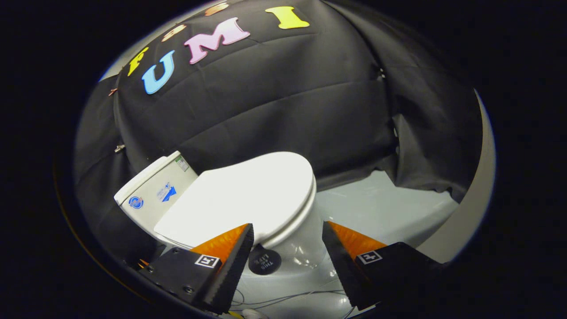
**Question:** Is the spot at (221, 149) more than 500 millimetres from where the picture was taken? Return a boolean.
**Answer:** True

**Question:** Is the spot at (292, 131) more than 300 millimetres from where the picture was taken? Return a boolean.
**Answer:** True

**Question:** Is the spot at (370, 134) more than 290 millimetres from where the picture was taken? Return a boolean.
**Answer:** True

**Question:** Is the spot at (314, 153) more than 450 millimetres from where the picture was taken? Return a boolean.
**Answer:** True

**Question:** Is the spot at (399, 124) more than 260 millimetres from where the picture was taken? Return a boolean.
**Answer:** True

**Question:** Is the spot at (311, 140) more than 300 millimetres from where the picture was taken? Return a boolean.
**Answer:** True

